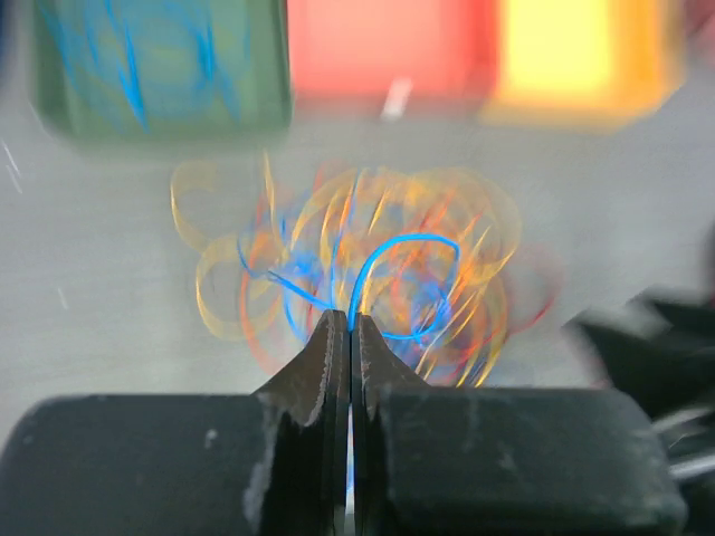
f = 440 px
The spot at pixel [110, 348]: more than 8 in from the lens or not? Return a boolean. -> true
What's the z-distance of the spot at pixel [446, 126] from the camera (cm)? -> around 45.1 cm
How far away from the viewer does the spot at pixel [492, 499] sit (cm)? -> around 3.0 cm
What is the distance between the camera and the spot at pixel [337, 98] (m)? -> around 0.423 m
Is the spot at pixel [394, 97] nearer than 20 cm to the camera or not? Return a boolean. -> false
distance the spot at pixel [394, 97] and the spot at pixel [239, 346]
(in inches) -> around 11.1 in
